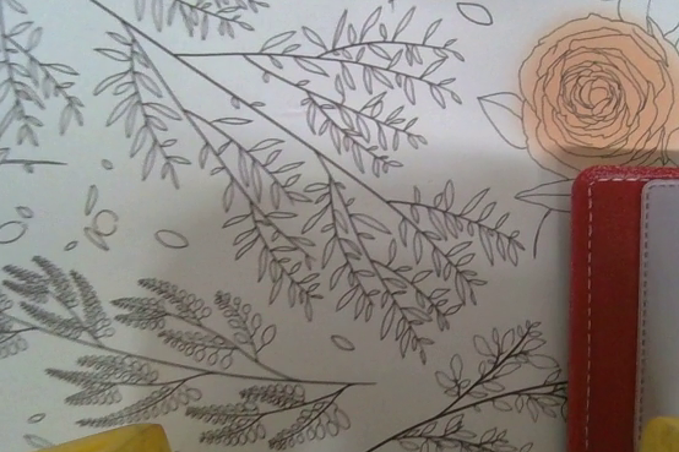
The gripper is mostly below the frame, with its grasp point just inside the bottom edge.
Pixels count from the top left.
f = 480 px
teleop check: sideways distance from claw to the wallet? Answer: Right 60 millimeters.
what's the side-to-side gap from the fingers to the red card holder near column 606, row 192 Answer: Right 44 millimeters.
what depth is the wallet at Answer: Approximately 104 millimeters.
Using the camera on my hand, how far up or down is the wallet from where I point? Answer: Up 18 millimeters.
Please report the up or down distance, in the wrist camera image, between the gripper's pointing line and the red card holder. Answer: Up 41 millimeters.
